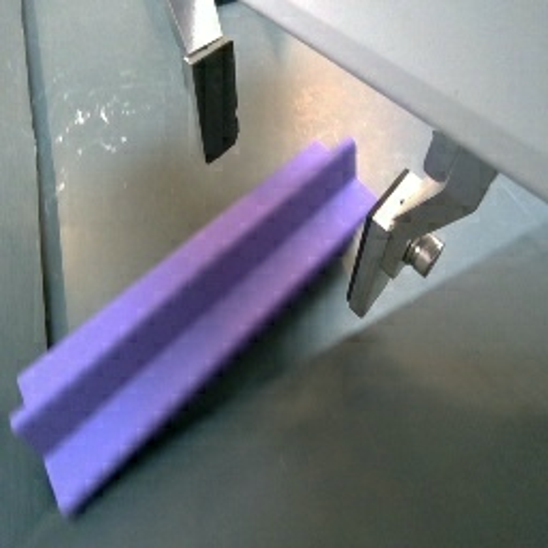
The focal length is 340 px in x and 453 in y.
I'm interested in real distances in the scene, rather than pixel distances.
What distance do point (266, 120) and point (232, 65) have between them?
0.06 m

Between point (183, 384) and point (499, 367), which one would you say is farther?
point (183, 384)

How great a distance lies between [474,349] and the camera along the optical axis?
10.2cm

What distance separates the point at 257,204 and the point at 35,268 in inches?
4.27

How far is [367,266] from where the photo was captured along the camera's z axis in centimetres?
12.4

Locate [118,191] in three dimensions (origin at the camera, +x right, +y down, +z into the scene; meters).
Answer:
(-0.087, -0.036, 0.194)

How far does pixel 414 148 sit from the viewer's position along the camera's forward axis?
0.690 ft

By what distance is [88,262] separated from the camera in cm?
17.3

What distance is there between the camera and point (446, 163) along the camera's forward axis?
96mm

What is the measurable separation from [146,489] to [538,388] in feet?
0.37

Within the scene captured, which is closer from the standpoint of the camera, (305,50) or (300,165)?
(300,165)

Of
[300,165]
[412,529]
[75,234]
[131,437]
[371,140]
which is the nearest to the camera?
[412,529]

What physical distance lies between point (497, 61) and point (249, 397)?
11.2 cm

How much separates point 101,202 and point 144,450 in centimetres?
11.3

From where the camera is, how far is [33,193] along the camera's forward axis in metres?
0.18

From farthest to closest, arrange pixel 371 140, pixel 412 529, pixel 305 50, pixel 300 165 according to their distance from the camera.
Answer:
pixel 305 50
pixel 371 140
pixel 300 165
pixel 412 529

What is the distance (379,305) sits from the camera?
163mm

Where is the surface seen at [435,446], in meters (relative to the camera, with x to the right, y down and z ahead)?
(0.039, 0.030, 0.076)

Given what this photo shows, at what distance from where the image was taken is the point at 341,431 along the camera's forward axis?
9.4 cm

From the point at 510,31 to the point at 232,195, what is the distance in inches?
6.05

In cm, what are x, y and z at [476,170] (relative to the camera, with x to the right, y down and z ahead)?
(5.2, -1.9, 8.3)

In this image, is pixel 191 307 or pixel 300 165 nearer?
pixel 191 307

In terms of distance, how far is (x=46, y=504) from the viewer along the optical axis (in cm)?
11.7
